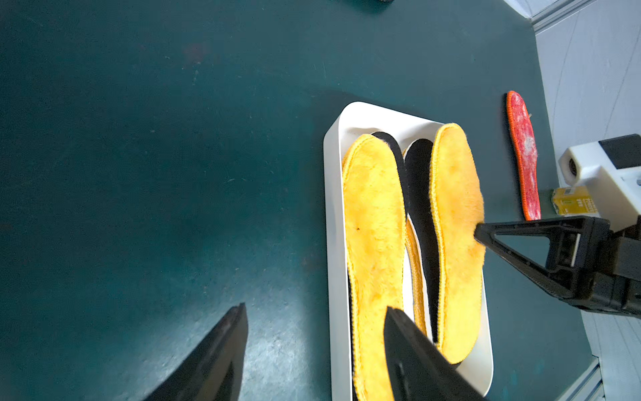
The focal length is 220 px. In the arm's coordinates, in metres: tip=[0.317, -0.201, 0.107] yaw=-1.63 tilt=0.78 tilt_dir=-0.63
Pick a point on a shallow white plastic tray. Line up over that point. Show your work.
Shallow white plastic tray: at (361, 119)
Spot straight below the gripper: (261, 281)
Gap right in the picture ≈ 0.084 m
Gap up in the picture ≈ 0.136 m
Picture right, in the arm's axes = (cos(yaw), sin(yaw)) = (cos(-1.63), sin(-1.63)) = (-0.059, -0.998)
Picture up, in the arm's axes = (-sin(yaw), cos(yaw)) = (0.998, -0.059)
Move = gap right × picture right + gap up × picture up = 0.084 × (-0.059, -0.998) + 0.136 × (0.998, -0.059) = (0.131, -0.092) m
Target = tip + move = (0.317, -0.201) + (0.131, -0.092) = (0.448, -0.293) m
Length of the move = √(0.131² + (-0.092)²) = 0.160 m
Lined up to begin with (within 0.02 m)? 0.160 ≥ 0.02, so no
